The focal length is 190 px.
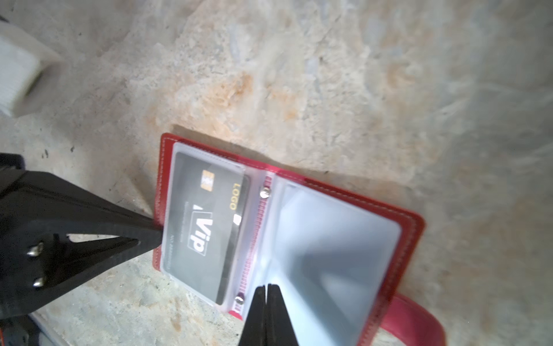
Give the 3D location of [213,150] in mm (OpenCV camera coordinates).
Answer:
(-36, -22, 129)

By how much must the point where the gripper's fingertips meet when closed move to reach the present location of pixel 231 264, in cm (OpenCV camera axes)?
(-2.2, -0.4, 3.1)

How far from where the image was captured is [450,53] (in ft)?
0.271

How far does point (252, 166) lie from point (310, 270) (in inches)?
2.56

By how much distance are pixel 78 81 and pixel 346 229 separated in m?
0.245

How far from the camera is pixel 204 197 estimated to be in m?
0.125

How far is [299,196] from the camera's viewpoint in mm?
108

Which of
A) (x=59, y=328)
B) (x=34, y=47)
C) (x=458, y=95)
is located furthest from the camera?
(x=59, y=328)

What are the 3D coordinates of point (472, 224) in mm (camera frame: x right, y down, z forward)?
(93, 15, 87)

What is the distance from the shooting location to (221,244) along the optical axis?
0.125m

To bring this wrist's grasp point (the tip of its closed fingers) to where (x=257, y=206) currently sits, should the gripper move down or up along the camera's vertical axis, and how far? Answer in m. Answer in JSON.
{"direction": "up", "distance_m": 0.039}

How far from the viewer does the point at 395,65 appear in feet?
0.294

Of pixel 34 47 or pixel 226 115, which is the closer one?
pixel 226 115

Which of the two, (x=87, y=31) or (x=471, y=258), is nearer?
(x=471, y=258)

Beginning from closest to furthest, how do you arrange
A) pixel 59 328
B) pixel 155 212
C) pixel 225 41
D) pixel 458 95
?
1. pixel 458 95
2. pixel 225 41
3. pixel 155 212
4. pixel 59 328

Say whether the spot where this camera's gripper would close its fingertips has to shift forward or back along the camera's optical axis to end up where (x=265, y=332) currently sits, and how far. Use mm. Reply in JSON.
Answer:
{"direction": "back", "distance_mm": 26}

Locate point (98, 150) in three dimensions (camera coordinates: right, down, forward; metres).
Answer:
(-0.152, -0.031, 0.175)

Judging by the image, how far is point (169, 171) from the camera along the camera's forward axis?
0.461 feet

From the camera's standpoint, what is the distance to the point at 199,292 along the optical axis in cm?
13.9

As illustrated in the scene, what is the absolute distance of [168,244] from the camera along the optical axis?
145 mm

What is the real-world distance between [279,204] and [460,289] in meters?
0.095

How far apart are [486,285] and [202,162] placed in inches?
6.14

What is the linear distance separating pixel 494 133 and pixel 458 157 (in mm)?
14

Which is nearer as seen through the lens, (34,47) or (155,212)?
(155,212)

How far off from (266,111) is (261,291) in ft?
0.294

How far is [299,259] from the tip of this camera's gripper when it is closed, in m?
0.028

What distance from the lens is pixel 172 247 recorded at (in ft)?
0.471
